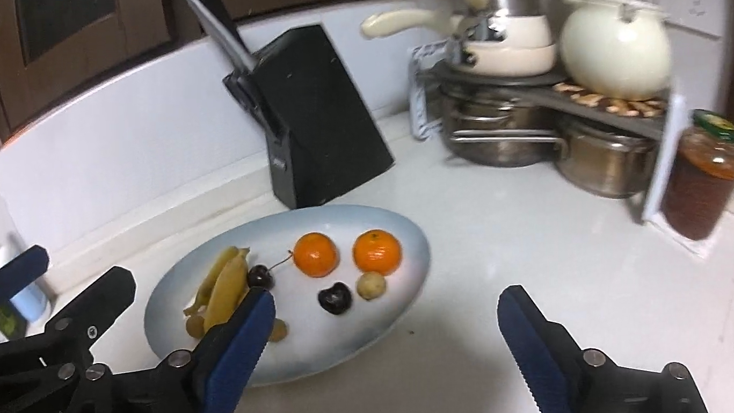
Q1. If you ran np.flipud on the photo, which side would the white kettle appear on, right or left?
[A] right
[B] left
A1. [A] right

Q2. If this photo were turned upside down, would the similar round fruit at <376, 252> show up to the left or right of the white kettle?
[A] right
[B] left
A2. [A] right

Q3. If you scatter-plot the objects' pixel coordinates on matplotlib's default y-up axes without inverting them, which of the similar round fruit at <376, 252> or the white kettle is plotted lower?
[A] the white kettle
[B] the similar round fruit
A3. [A] the white kettle

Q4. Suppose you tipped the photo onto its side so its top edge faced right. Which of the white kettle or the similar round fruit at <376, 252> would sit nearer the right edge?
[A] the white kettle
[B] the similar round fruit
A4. [A] the white kettle

